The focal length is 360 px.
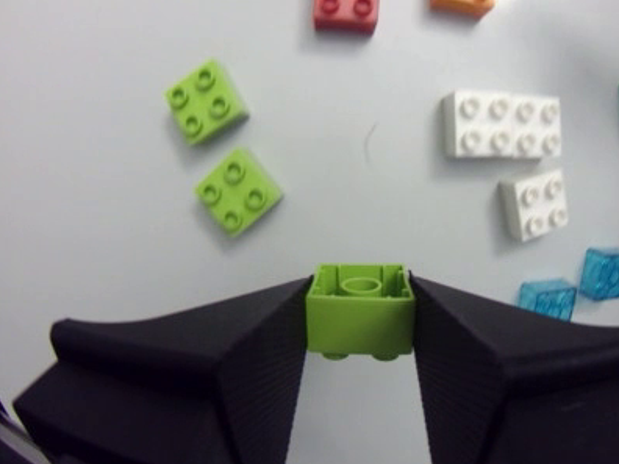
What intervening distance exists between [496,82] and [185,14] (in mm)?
180

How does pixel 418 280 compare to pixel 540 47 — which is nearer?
pixel 418 280

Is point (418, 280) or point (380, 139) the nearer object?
point (418, 280)

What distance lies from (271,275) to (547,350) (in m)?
0.163

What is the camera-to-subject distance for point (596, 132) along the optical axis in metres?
0.161

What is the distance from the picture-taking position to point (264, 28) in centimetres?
16.5

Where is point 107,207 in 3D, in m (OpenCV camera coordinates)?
(-0.126, -0.012, 0.194)

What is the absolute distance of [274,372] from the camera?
0.235ft

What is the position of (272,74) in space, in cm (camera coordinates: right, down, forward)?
(-2.1, -8.1, 17.1)

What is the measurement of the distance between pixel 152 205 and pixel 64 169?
0.076 m

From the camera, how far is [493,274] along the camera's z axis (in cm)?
18.6

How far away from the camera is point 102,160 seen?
0.617 ft

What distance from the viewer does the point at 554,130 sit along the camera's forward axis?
0.146 metres

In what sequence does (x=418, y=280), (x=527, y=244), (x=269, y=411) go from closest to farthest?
(x=269, y=411) → (x=418, y=280) → (x=527, y=244)

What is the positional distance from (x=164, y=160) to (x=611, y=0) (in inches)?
12.39

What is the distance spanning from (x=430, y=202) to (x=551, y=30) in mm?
133

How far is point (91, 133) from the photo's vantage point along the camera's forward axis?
18.5cm

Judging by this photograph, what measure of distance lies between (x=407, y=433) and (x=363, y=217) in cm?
15.8

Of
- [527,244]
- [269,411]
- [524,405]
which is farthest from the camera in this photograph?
[527,244]

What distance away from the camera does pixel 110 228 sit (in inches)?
7.76

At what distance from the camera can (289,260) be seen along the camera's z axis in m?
0.192

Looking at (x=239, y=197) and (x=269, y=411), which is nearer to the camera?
(x=269, y=411)

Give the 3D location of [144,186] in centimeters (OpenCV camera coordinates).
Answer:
(-9.6, -2.4, 18.9)
